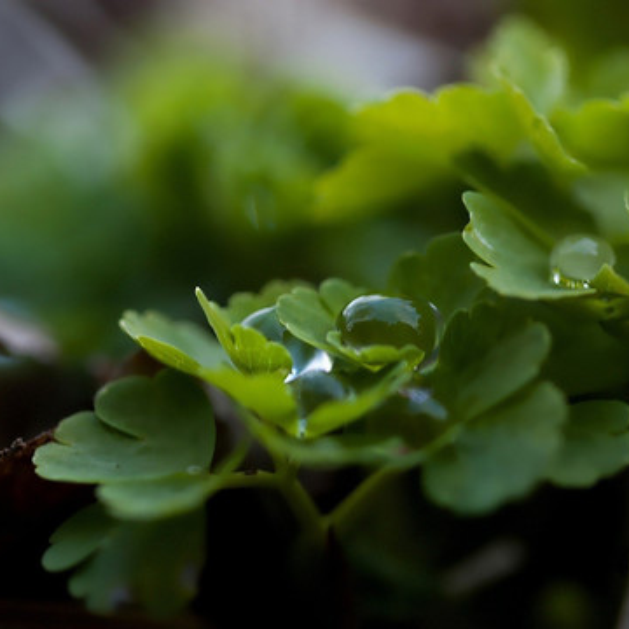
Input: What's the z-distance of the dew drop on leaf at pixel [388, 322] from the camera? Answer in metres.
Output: 0.088
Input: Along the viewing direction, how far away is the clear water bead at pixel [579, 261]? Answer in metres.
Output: 0.093
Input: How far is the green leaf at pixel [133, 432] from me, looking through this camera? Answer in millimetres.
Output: 88
